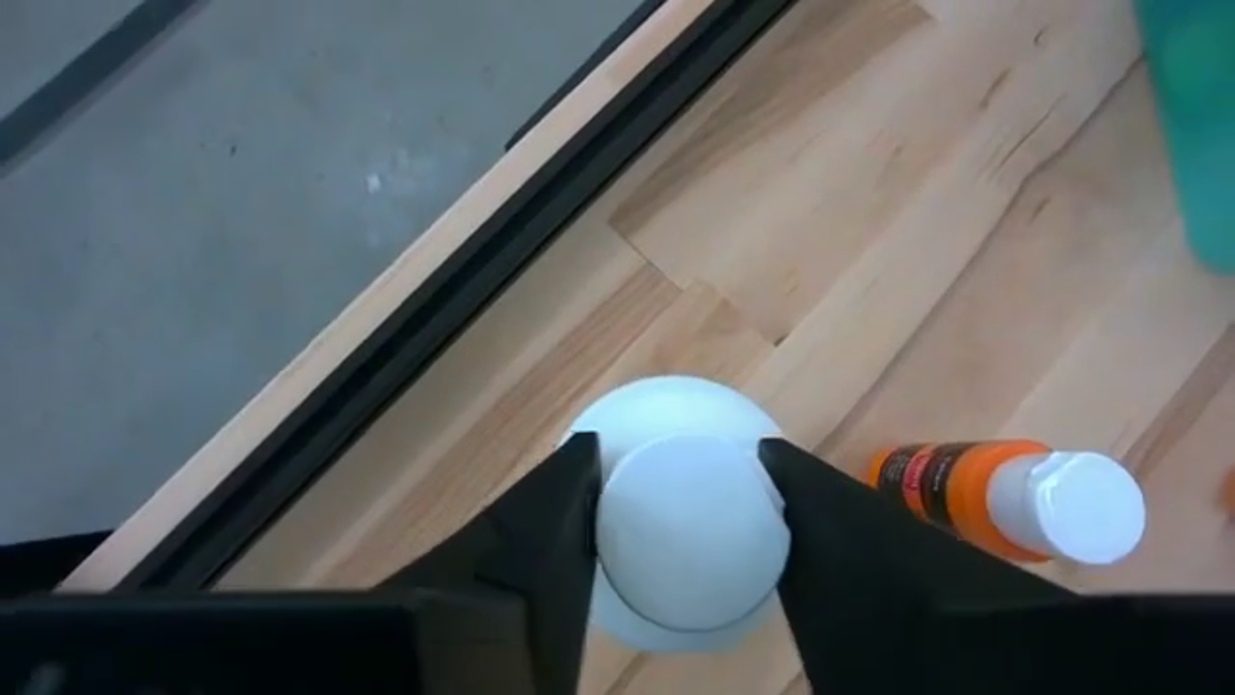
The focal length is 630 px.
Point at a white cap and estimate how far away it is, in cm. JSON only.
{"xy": [1066, 500], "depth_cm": 15.0}
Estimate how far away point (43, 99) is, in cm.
119.2
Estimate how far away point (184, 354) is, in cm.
112.3
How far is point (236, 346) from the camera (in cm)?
112.4
